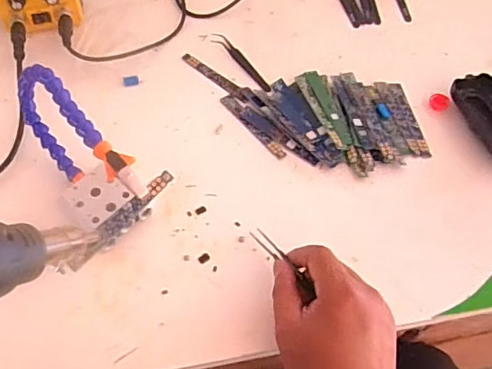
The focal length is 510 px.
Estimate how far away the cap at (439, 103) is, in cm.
56.3
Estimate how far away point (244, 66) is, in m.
0.601
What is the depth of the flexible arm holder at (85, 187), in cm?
46.6
